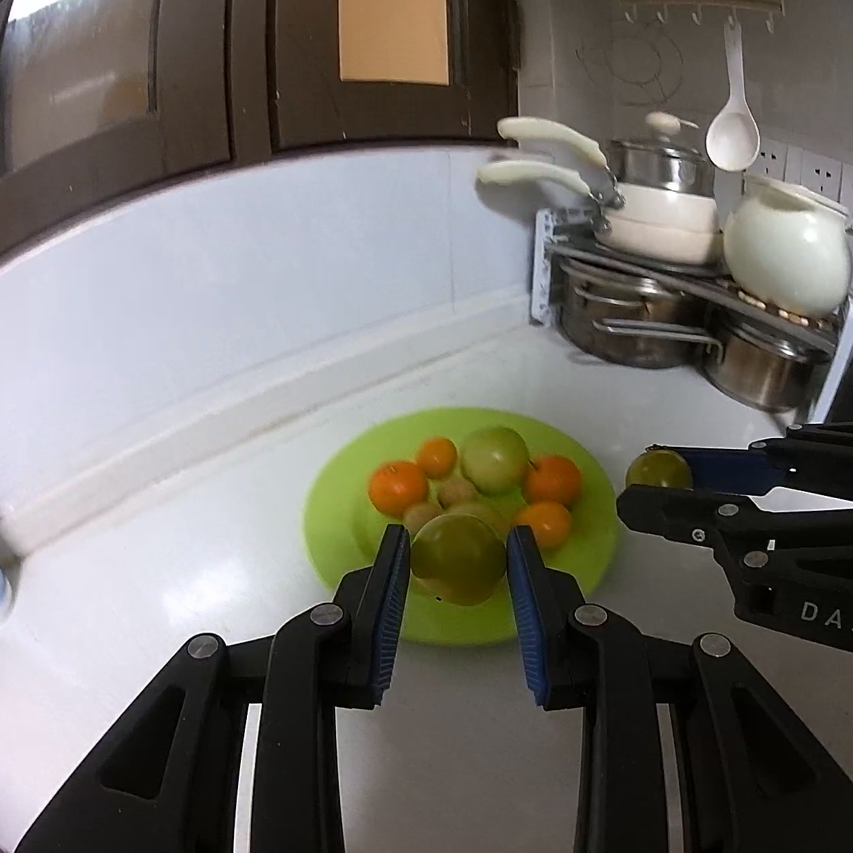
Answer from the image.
If tape were laid horizontally from the left edge of the picture, which would it reach only using more tape, the green tomato at pixel (660, 467) or the green apple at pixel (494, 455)?
the green tomato
After rotating this photo by 360 degrees, is the green apple to the left or right of the green tomato at pixel (660, 467)?
left
If the white jar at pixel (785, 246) and the green tomato at pixel (660, 467) were slid sideways until both sat on one line of sight from the camera, which would be hidden behind the other, the white jar or the green tomato at pixel (660, 467)?
the white jar
If the photo were flipped upside down, which of the white jar or the green apple would end up nearer the bottom edge?
the white jar
Counting pixel rows from the top of the image, which of the white jar or the green tomato at pixel (660, 467) has the lower row index?
the white jar
In a camera coordinate system whose z axis points into the scene, would the green tomato at pixel (660, 467) sit at a lower z than the green apple?
yes
